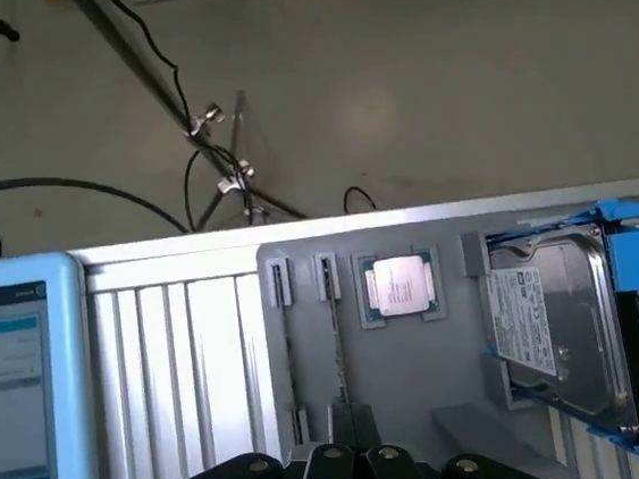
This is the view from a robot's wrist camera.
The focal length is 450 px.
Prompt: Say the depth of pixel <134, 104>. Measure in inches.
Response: That's 49.1 in.

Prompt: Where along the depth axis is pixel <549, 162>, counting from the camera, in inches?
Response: I'd say 49.8 in.

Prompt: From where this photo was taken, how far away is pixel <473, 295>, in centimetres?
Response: The camera is 34.8 cm from pixel <473, 295>.

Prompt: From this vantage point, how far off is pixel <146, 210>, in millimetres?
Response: It's 1209 mm away.

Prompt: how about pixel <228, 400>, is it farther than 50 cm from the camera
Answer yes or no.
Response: no

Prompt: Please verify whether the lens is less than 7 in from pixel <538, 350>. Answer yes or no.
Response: no

